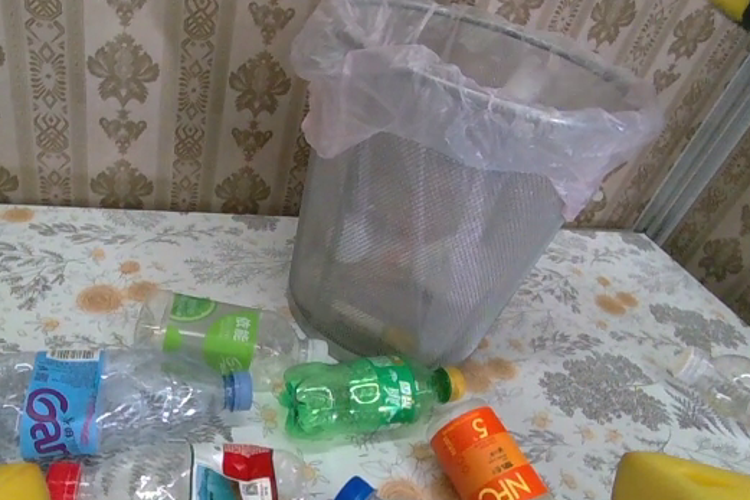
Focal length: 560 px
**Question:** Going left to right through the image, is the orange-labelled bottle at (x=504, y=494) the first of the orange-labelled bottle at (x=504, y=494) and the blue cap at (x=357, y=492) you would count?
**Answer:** no

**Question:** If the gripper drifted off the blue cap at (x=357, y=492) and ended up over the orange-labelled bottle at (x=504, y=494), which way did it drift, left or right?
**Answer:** right

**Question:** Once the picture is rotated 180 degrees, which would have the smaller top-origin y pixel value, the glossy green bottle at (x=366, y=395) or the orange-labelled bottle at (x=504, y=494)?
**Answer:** the orange-labelled bottle

